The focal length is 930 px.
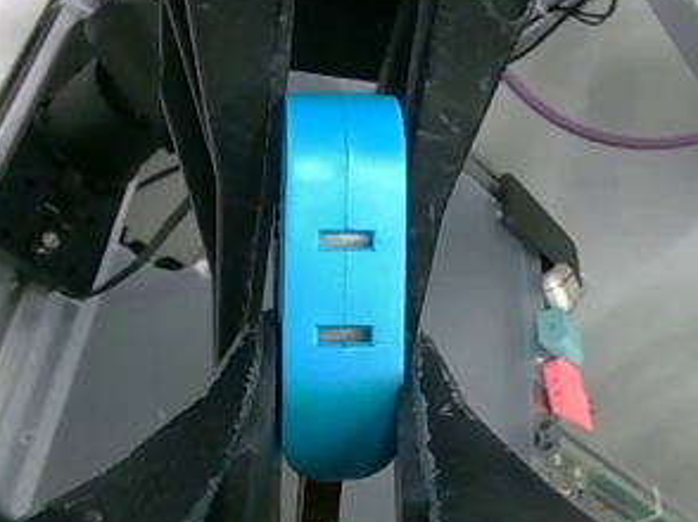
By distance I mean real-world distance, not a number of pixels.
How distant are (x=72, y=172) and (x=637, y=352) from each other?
93.6 cm

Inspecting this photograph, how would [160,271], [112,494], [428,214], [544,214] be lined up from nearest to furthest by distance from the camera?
1. [112,494]
2. [428,214]
3. [160,271]
4. [544,214]

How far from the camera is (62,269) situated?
1.659 feet

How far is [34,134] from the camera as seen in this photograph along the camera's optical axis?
0.53 m

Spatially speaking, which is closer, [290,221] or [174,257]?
[290,221]

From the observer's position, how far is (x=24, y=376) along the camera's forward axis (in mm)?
474

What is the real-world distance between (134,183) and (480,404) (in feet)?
1.17

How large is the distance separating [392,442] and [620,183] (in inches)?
38.43

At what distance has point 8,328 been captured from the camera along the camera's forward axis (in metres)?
0.48

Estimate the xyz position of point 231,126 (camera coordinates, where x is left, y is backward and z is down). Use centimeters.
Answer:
(1.8, -14.4, -2.1)

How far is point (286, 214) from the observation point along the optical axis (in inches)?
5.01

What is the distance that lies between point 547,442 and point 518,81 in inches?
14.14

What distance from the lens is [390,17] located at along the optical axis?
148mm

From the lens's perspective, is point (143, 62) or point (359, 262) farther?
point (143, 62)

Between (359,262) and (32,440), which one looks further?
(32,440)

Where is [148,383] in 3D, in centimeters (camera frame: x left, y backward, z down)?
(11.2, -52.7, 6.8)

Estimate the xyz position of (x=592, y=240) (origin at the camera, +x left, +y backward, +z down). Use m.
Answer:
(-0.294, -1.111, -0.025)

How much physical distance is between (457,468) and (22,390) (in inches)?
16.52

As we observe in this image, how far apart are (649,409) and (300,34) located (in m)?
1.32

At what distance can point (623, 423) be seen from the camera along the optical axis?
139.8 centimetres

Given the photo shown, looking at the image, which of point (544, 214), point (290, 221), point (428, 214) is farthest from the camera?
point (544, 214)

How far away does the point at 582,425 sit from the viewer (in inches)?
33.28

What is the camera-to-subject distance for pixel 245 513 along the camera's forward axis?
0.303ft
